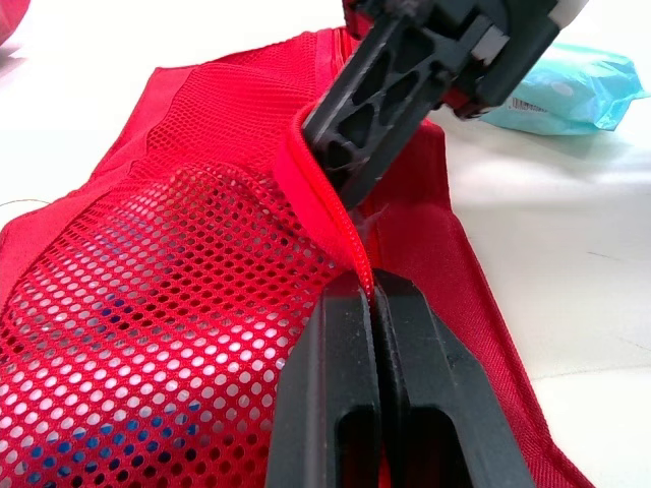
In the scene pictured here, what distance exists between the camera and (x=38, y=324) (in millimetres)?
113

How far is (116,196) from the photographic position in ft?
0.500

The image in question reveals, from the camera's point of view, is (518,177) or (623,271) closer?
(623,271)

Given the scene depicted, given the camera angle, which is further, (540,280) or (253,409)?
(540,280)

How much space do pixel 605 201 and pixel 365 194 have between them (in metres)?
0.099

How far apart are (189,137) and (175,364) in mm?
120

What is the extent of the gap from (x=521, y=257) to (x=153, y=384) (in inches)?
4.59

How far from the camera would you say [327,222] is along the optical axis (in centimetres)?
10.1

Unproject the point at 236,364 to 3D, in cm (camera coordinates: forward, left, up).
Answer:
(9.6, 2.2, -2.9)

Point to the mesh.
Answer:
[153, 306]

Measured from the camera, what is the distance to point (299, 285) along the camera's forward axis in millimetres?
110

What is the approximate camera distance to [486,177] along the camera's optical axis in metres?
0.165

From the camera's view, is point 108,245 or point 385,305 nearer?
point 385,305

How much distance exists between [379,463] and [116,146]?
211mm

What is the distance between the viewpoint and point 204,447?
0.085m

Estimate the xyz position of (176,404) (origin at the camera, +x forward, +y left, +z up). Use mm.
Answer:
(92, 35, -37)

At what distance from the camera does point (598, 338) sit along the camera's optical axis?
11.1 cm

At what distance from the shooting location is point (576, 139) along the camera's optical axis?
0.580 feet
